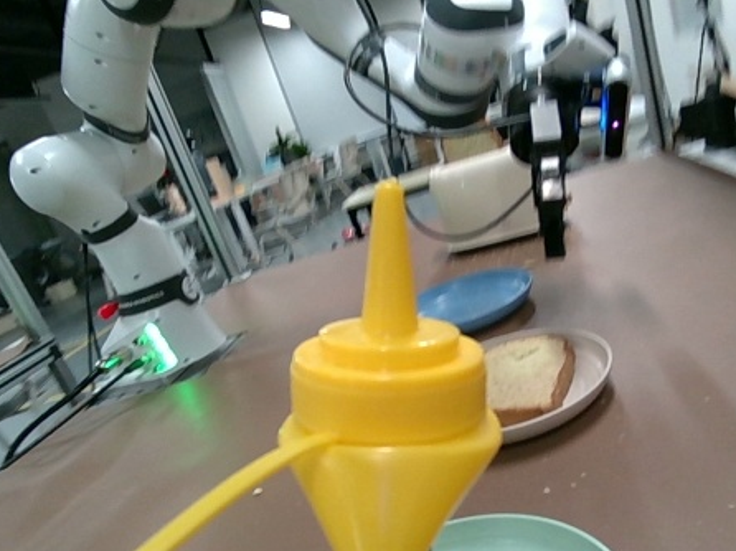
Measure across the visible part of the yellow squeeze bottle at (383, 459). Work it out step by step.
Physical size ~ 3.7 cm
Opposite edges: (301, 484), (499, 426)
Apparent size = sqrt((499 - 301)**2 + (484 - 426)**2) = 206 px
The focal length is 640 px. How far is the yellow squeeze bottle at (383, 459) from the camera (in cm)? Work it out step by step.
Distance = focal length * physical size / apparent size = 640 * 3.7 / 206 = 11.5 cm
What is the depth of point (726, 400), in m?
0.498
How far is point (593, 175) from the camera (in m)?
1.541
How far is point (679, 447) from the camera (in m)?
0.461
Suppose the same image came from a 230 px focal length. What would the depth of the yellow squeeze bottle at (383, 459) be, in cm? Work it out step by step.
Distance = focal length * physical size / apparent size = 230 * 3.7 / 206 = 4.1 cm
